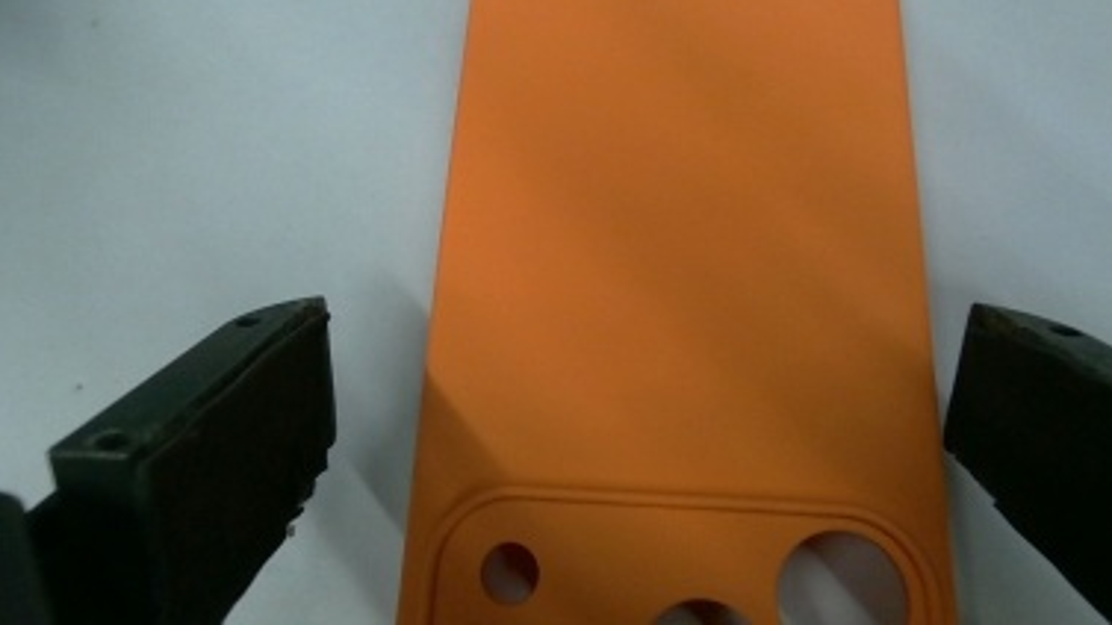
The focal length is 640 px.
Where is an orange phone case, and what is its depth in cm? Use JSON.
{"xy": [679, 213], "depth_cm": 10.0}
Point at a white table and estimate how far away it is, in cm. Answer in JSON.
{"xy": [172, 110], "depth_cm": 12.4}
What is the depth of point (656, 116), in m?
0.105
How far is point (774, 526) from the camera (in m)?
0.085
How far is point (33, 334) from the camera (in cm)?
11.3
